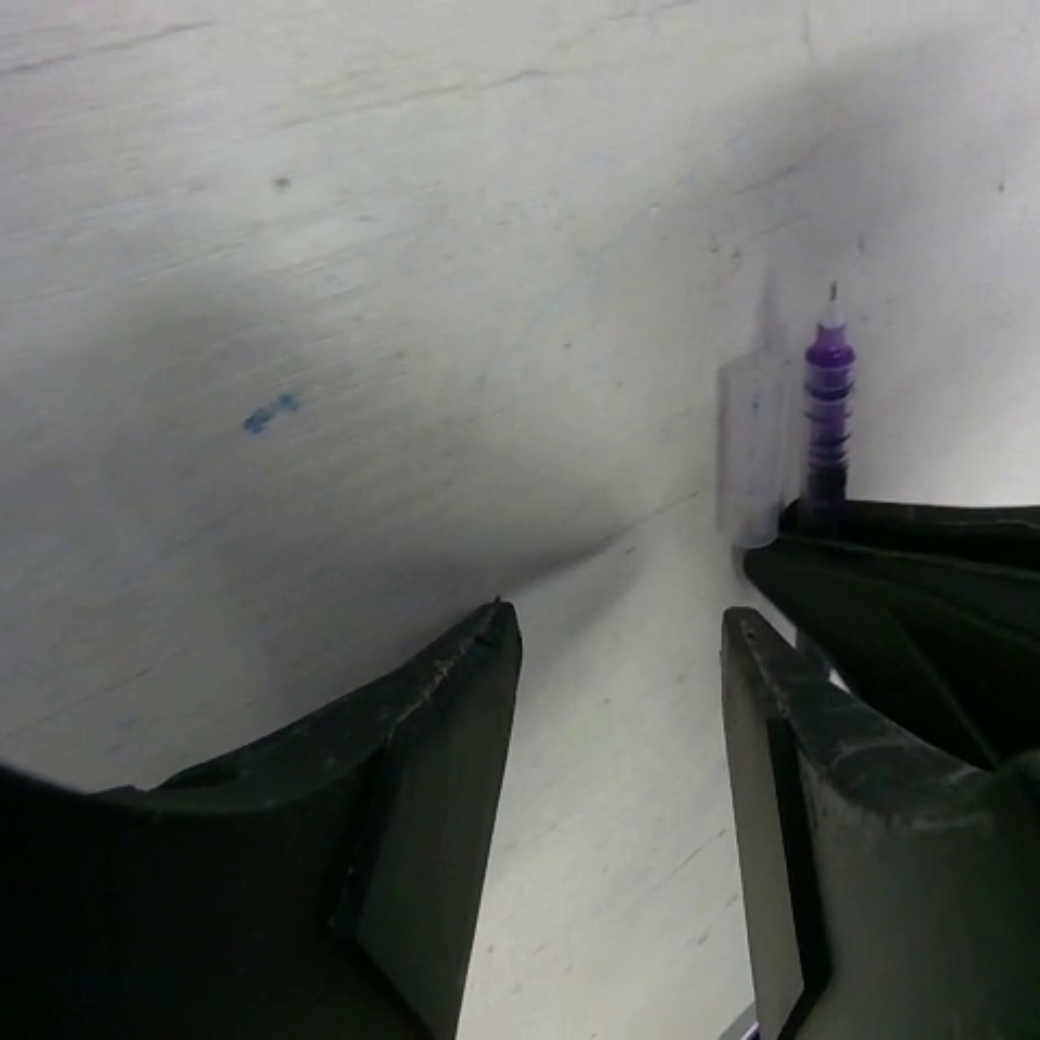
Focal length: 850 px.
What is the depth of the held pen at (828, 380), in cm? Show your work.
Physical size ≈ 4.7 cm
Opposite edges: (827, 516), (830, 284)
Size in the image = √((830 − 827)² + (516 − 284)²) = 232 px
Distance from the camera = focal length × physical size / size in the image = 850 × 4.7 / 232 = 17.2 cm
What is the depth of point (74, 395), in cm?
9.0
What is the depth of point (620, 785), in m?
0.206
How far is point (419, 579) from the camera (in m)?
0.135
